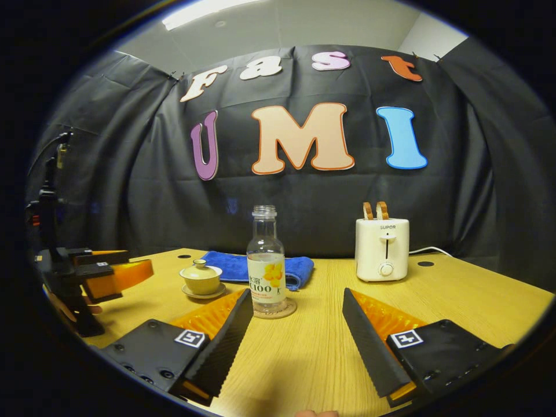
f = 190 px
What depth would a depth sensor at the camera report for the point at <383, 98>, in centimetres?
54.9 cm
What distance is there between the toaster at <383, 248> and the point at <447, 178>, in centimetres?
47.5 cm
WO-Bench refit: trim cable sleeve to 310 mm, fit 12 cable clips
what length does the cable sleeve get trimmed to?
310 mm
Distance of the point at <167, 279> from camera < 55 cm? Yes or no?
yes
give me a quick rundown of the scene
A wooden tabletop holds a clear bottle, a lidded yellow cup, a blue cloth and a white toaster. Black fabric hangs behind it with big colorful letters on it. Black and orange gripper parts reach in from the bottom and the left.
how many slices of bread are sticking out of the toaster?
There are two slices sticking out of it.
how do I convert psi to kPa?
Multiply the psi value by about 6.895 to get kPa.
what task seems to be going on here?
Looks like tabletop manipulation, maybe grasping the bottle
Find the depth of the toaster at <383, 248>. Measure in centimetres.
35.2 cm
